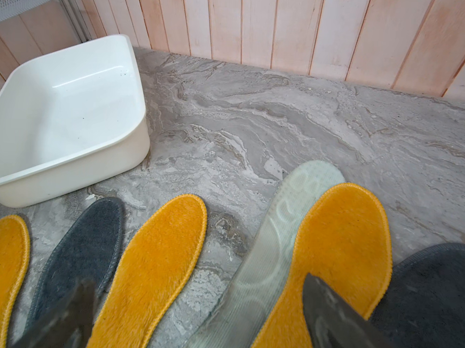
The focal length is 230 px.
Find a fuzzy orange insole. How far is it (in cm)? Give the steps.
Position in the image: (158, 260)
Endpoints: (116, 270), (172, 301)
Apparent size = sqrt((172 - 116)^2 + (301 - 270)^2) = 64 px
True size: about 6.7 cm
Depth = focal length * true size / apparent size = 230 * 6.7 / 64 = 24.1 cm
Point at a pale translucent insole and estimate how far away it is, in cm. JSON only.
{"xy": [216, 347], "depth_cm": 20.0}
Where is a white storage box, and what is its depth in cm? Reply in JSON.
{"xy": [63, 133], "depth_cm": 42.5}
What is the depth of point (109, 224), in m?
0.290
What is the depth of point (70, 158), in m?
0.279
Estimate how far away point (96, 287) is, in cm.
24.1
